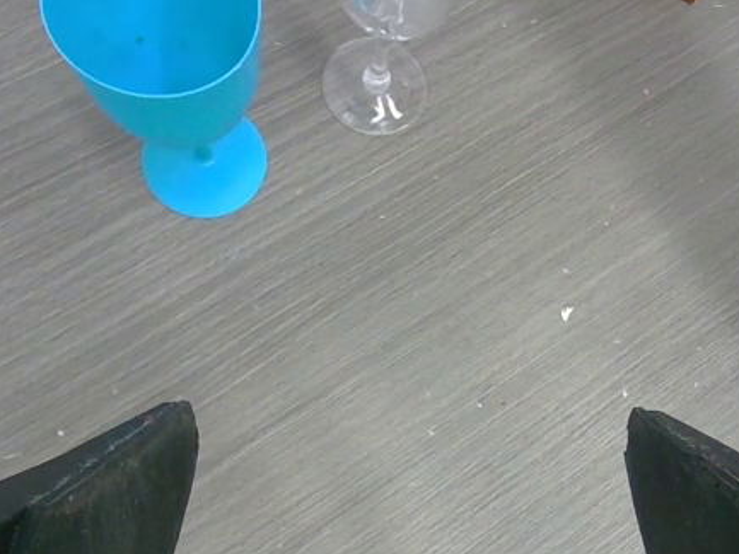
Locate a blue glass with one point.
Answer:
[154,45]

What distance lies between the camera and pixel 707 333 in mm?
466

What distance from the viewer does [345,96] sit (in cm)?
48.2

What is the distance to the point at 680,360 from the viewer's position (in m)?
0.460

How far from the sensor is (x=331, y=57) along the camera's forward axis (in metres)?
0.489

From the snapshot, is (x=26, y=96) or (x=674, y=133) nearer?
(x=26, y=96)

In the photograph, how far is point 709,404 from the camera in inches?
17.89

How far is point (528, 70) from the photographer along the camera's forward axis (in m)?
0.503

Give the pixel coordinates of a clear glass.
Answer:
(389,5)

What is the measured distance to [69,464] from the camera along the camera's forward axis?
0.354 feet

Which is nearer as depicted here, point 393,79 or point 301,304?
point 301,304

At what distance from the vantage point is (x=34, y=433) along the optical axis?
41.6 centimetres

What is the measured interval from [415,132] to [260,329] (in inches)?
6.39

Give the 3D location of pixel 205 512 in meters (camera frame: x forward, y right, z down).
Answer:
(0.413, -0.092, 0.133)

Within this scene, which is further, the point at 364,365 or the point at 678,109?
the point at 678,109

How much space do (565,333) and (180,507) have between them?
0.355 meters

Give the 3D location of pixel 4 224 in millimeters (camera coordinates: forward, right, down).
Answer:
(445, -211, -30)

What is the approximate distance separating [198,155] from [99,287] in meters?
0.097

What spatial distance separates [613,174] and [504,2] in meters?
0.141
